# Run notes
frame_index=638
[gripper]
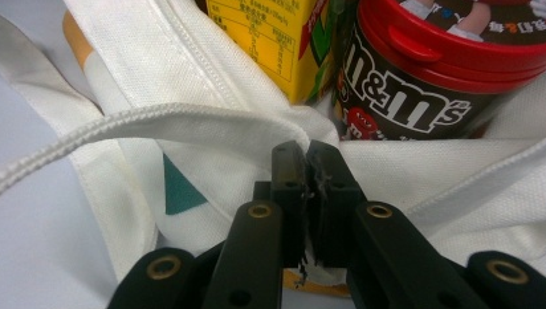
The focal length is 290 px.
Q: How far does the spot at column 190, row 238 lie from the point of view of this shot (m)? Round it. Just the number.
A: 0.09
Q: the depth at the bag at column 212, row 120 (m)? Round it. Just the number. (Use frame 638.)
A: 0.08
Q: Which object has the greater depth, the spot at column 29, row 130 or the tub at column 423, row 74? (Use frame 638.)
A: spot at column 29, row 130
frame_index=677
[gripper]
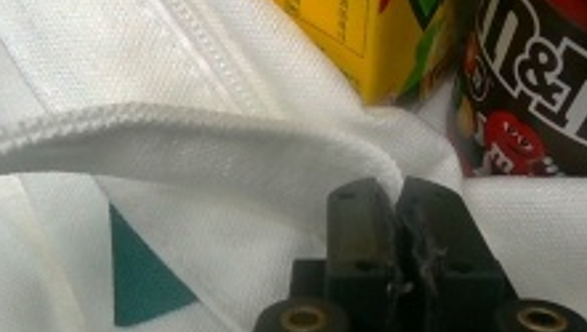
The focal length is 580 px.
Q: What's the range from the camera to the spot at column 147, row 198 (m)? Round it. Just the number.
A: 0.09
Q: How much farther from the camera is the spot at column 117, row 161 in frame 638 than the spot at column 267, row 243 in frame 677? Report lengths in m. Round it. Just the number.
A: 0.03
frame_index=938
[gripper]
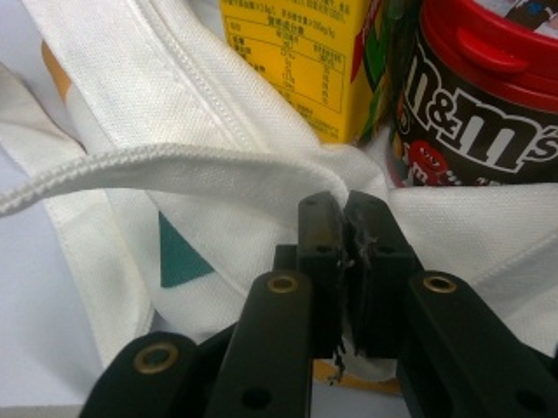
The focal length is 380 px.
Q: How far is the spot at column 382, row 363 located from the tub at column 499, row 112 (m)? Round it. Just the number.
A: 0.06
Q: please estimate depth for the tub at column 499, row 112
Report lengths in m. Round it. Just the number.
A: 0.09
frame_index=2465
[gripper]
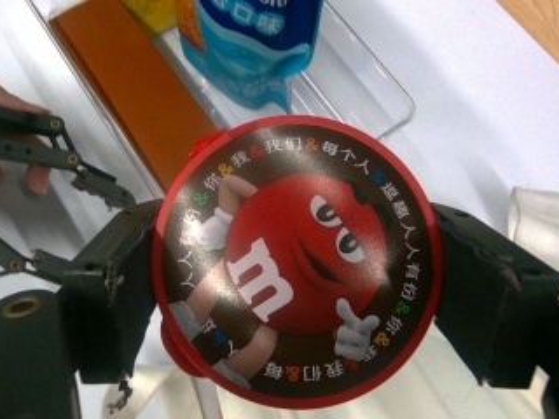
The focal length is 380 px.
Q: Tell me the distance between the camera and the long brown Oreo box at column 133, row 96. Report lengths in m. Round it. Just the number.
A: 0.23
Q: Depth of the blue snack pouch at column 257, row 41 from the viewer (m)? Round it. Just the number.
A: 0.21
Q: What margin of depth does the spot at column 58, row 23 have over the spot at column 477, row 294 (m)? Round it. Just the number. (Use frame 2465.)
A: 0.16
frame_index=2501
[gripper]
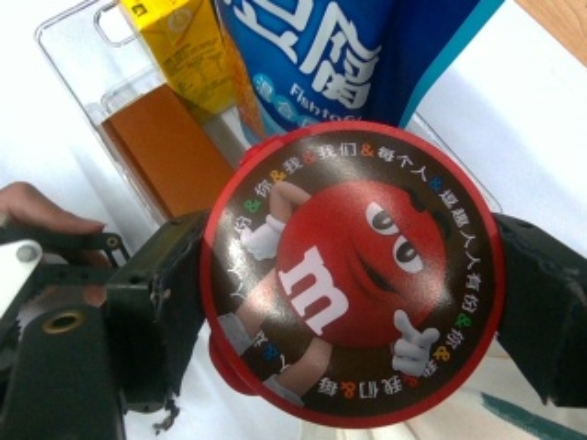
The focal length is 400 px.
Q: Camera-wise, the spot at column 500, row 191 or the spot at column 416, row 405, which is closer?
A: spot at column 416, row 405
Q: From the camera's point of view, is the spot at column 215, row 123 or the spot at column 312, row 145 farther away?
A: spot at column 215, row 123
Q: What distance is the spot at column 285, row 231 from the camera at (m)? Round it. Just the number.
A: 0.09
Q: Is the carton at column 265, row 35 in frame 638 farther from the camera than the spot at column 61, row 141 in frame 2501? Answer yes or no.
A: No.
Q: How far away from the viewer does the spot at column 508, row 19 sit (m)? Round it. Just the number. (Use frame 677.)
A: 0.11
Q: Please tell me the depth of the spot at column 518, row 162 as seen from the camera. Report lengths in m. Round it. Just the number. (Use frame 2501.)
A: 0.30
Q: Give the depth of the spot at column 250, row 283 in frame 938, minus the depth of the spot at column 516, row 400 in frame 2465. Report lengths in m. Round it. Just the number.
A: -0.16
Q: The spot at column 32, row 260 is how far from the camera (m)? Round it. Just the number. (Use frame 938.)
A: 0.14
